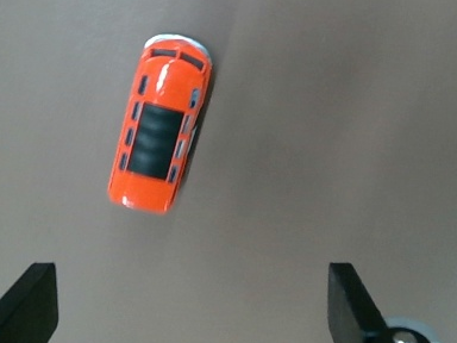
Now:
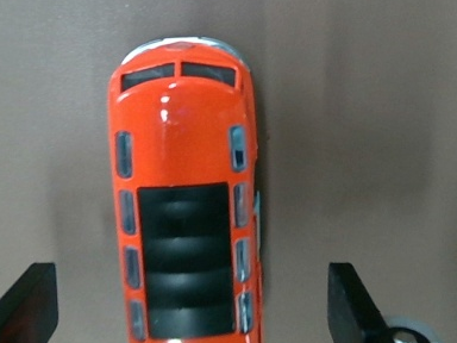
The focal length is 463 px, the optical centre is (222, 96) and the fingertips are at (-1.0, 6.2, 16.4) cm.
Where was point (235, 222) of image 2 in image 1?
[182, 130]
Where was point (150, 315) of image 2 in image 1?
[130, 159]
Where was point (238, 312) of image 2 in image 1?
[169, 172]
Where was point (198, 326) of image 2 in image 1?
[149, 172]
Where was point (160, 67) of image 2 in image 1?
[170, 50]
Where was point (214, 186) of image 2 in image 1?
[178, 112]
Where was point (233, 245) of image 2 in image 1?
[177, 141]
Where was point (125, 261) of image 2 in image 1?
[126, 132]
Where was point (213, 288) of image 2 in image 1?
[163, 157]
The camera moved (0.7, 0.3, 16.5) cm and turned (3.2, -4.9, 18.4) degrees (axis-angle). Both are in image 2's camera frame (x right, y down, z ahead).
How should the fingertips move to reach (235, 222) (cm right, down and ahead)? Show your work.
Same point in image 1: (182, 130)
Lens distortion: small
With the camera's turn undone = (182, 130) rotated by (-3.2, 4.9, -18.4) degrees = (238, 160)
Disparity in y = 160 - 222 = -62 px
Pixels from centre = 160 - 96 = 64 px
Depth = (focal length × move down - pixels from centre × move ahead) / disparity = (463 × 0.3 - 64 × 16.5) / (-62) = (138.9 - 1056) / (-62) = -917.1 / (-62) = 14.8 cm
Right of the camera = (x - centre x) × depth / focal length = (235 - 222) × 14.8 / 463 = 0.4 cm
Down from the camera = (y - centre y) × depth / focal length = (222 - 96) × 14.8 / 463 = 4.0 cm
From the fingertips = (right, down, depth) - fingertips = (0.4, 4.0, 14.8) - (-1.0, 6.2, 16.4) = (1.4, -2.2, -1.6) cm
Between the fingers? no
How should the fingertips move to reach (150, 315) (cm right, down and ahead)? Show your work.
Same point in image 1: (130, 159)
Lens distortion: small
With the camera's turn undone = (130, 159) rotated by (-3.2, 4.9, -18.4) degrees = (198, 204)
Disparity in y = 204 - 315 = -111 px
Pixels from centre = 204 - 96 = 108 px
Depth = (focal length × move down - pixels from centre × move ahead) / disparity = (463 × 0.3 - 108 × 16.5) / (-111) = (138.9 - 1782) / (-111) = -1643.1 / (-111) = 14.8 cm
Right of the camera = (x - centre x) × depth / focal length = (150 - 222) × 14.8 / 463 = -2.3 cm
Down from the camera = (y - centre y) × depth / focal length = (315 - 96) × 14.8 / 463 = 7.0 cm
From the fingertips = (right, down, depth) - fingertips = (-2.3, 7.0, 14.8) - (-1.0, 6.2, 16.4) = (-1.3, 0.8, -1.6) cm
Between the fingers? yes
